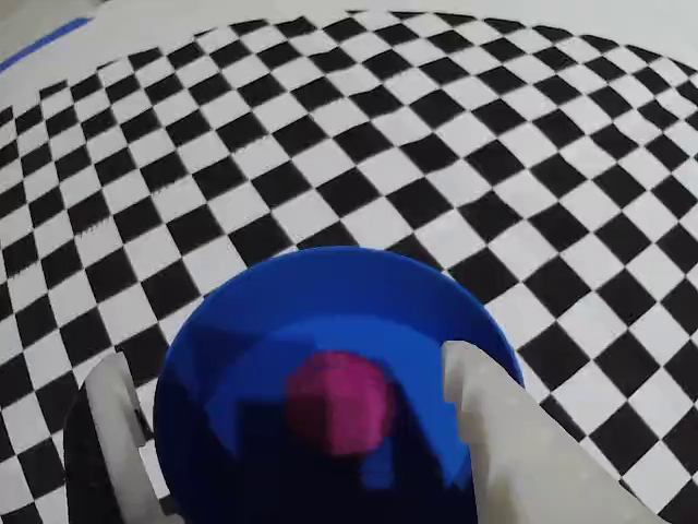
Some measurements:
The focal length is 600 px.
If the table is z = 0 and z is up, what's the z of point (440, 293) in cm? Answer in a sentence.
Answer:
Measured up from the table, point (440, 293) is at 3.3 centimeters.
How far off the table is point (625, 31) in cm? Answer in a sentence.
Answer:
Measured up from the table, point (625, 31) is at 0.0 centimeters.
